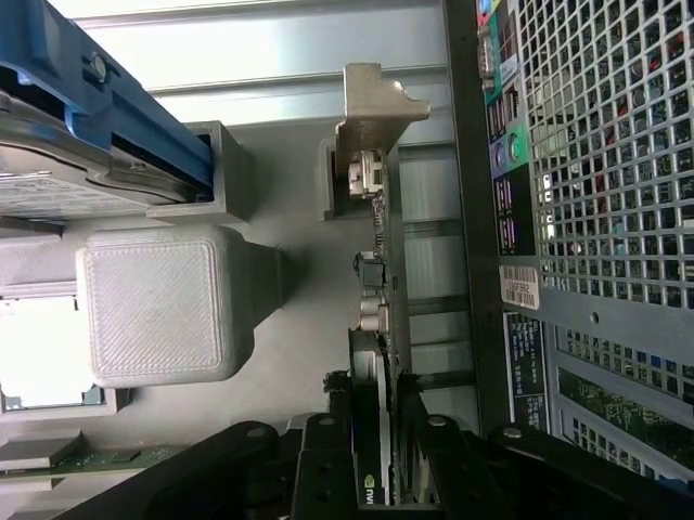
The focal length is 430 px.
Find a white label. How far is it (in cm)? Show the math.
Location: (518, 281)
Opposite edges: (519, 267), (519, 306)
Apparent size = 306 - 267 = 39 px
Physical size ≈ 1.7 cm
Distance = focal length · physical size / apparent size = 430 · 1.7 / 39 = 18.7 cm
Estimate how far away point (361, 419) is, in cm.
13.7
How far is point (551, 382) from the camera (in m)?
0.205
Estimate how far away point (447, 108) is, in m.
0.220
